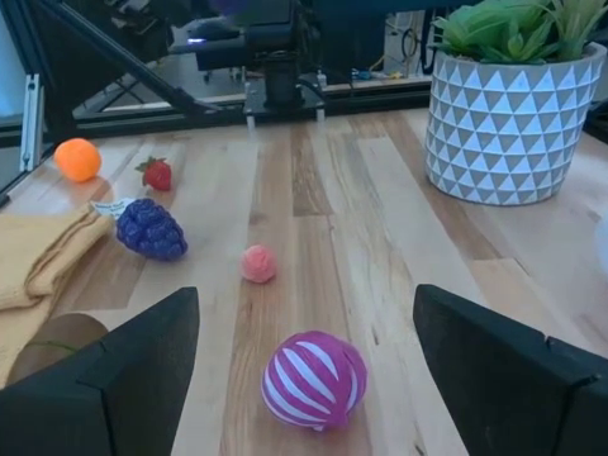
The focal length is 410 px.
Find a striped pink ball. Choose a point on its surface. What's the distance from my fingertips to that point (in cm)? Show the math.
Where the fingertips would meet: at (308, 301), depth ≈ 10.9 cm
Striped pink ball: at (313, 379), depth ≈ 19.5 cm
Forward = object depth − fingertip depth = 19.5 − 10.9 = 8.6 cm
Right of the fingertips ≈ 1.1 cm
Down from the fingertips ≈ 5.2 cm
Total distance = √(forward² + right² + down²) = √(8.6² + 1.1² + 5.2²) = 10.1 cm
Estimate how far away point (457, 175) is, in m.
0.383
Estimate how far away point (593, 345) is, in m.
0.244
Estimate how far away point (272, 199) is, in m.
0.435
